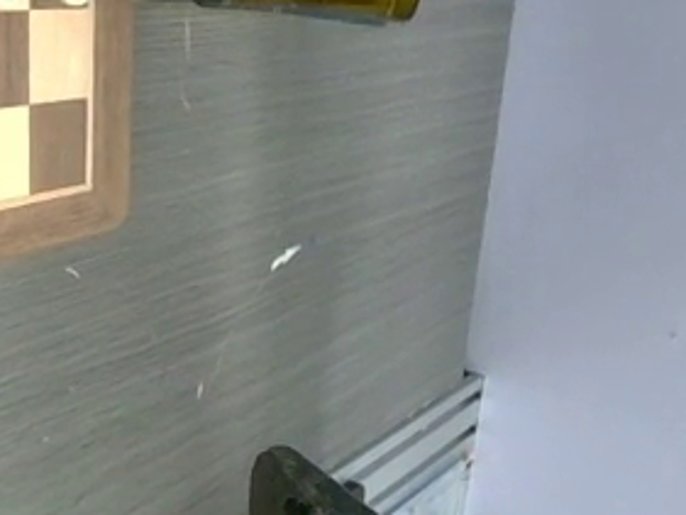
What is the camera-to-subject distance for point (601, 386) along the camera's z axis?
832 millimetres

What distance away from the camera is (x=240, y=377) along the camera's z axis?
0.55m

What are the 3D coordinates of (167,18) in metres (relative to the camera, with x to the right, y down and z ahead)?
(-0.074, -0.100, 0.442)

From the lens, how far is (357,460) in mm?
708

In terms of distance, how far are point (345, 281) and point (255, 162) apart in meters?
0.14

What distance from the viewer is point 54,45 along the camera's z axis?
1.144ft

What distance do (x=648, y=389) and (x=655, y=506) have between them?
0.09 metres

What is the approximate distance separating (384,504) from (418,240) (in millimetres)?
188

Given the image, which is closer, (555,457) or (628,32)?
(628,32)

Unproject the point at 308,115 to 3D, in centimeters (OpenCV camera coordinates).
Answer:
(-2.0, -7.3, 56.3)

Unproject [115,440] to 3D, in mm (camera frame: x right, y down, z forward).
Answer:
(-102, 83, 466)

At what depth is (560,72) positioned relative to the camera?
793 mm

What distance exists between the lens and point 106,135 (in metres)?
0.38

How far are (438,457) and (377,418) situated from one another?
0.13 metres

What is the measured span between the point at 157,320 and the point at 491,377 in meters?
0.44

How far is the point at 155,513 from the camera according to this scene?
0.51 meters

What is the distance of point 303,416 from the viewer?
63.1cm

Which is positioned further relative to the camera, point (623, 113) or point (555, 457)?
point (555, 457)

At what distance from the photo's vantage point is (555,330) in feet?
2.75

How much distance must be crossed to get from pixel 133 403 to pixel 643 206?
44.3cm
